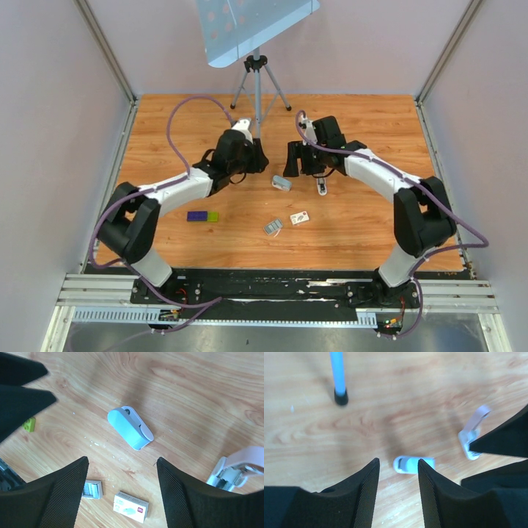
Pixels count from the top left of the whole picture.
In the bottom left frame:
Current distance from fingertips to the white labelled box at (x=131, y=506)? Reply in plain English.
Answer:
Measured from the fingertips, the white labelled box at (x=131, y=506) is 133 mm away.
